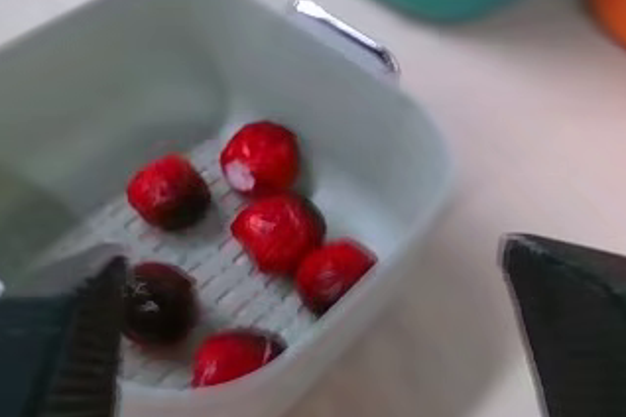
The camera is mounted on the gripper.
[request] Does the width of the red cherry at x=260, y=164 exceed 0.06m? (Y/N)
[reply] N
